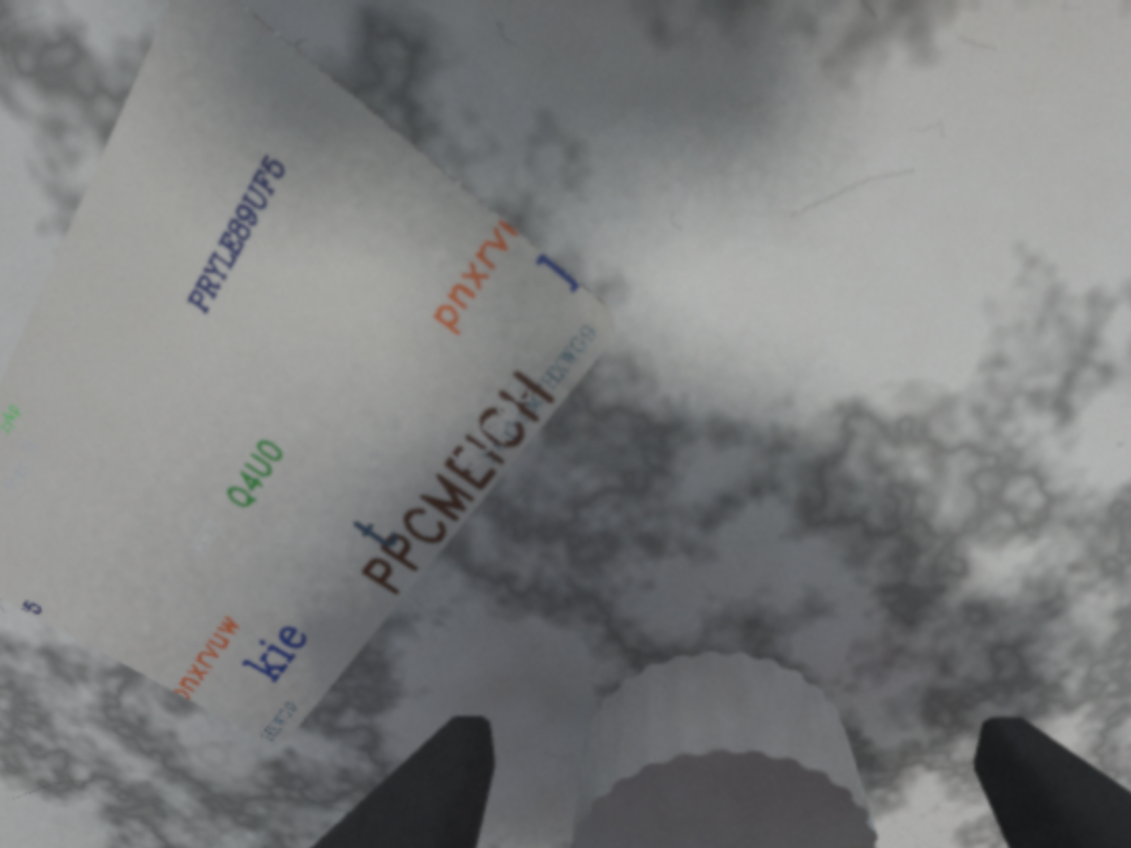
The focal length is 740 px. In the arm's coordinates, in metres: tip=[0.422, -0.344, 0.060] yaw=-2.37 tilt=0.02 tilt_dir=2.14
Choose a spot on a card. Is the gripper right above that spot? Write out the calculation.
Card: at (263, 377)
Where the gripper would land: (727, 688)
Offset right in the image: about -0.058 m
Offset up in the image: about 0.048 m
Image right, in the arm's axes = (cos(yaw), sin(yaw)) = (cos(-2.37), sin(-2.37)) = (-0.717, -0.697)
Image up, in the arm's axes = (-sin(yaw), cos(yaw)) = (0.697, -0.717)
Move = offset right * image right + offset up * image up = -0.058 * (-0.717, -0.697) + 0.048 * (0.697, -0.717) = (0.075, 0.006) m
Goal = tip + move = (0.422, -0.344) + (0.075, 0.006) = (0.497, -0.338) m
Distance to move = sqrt(0.075^2 + 0.006^2) = 0.075 m
Lined up (within 0.02 m)? 0.075 >= 0.02, so no
